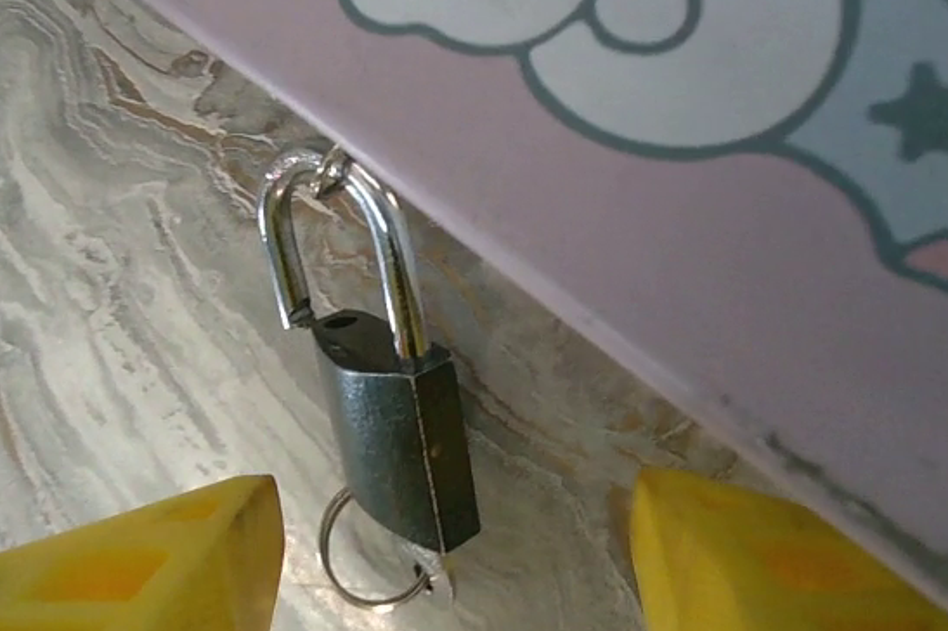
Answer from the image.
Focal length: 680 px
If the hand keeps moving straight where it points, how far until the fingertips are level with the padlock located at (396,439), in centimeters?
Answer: 0.9 cm
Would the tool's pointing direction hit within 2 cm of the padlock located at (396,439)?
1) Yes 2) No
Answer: 1)
